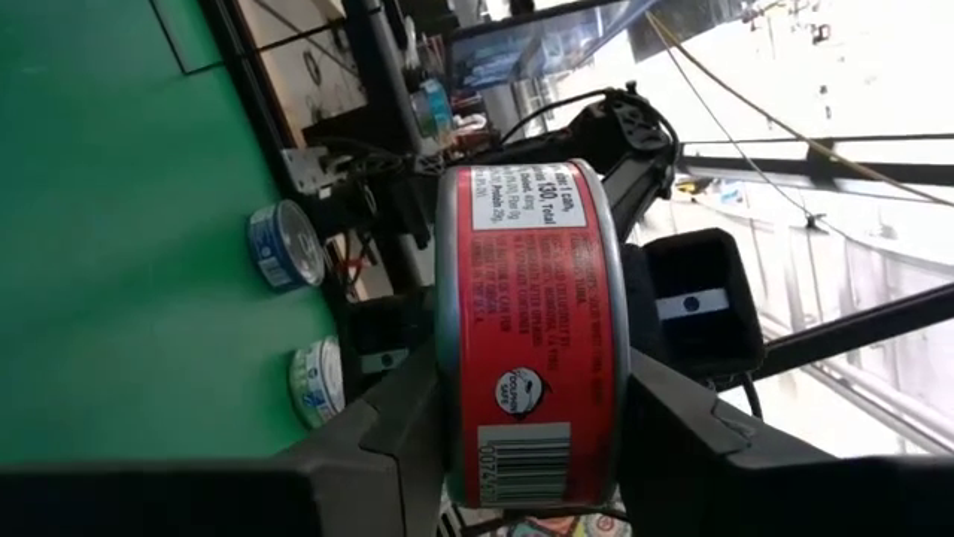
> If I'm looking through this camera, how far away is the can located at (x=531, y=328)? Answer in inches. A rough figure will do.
approximately 3 in
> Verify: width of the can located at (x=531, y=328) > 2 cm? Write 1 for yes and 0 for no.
1
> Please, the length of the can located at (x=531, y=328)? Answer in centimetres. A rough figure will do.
approximately 7 cm
